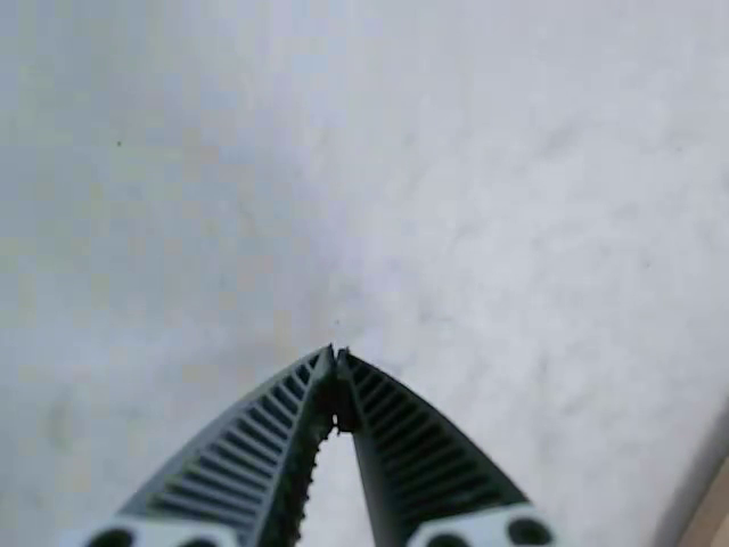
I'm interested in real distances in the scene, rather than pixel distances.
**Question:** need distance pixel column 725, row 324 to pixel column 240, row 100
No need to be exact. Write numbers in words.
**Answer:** fourteen centimetres

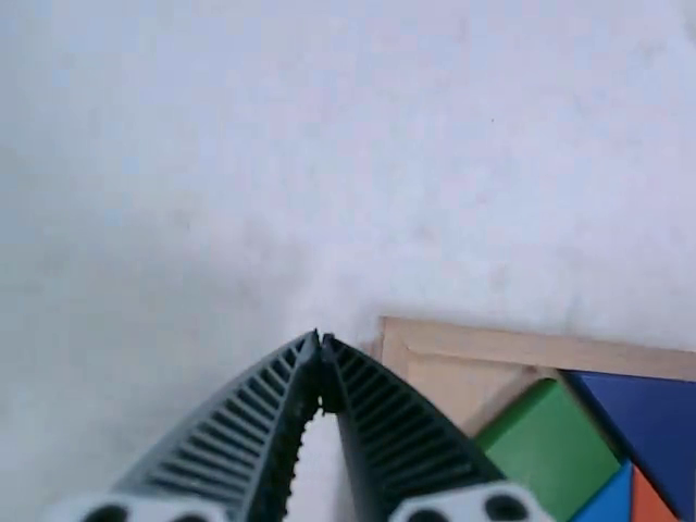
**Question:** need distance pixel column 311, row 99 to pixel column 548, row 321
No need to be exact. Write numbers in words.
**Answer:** ten centimetres

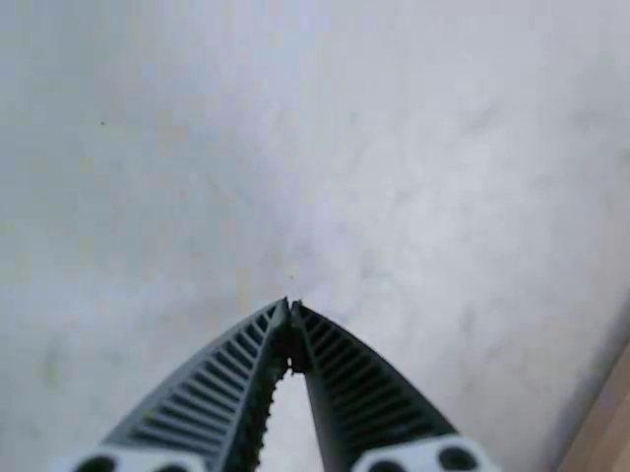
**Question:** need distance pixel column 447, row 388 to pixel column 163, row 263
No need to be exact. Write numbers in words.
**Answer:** nine centimetres

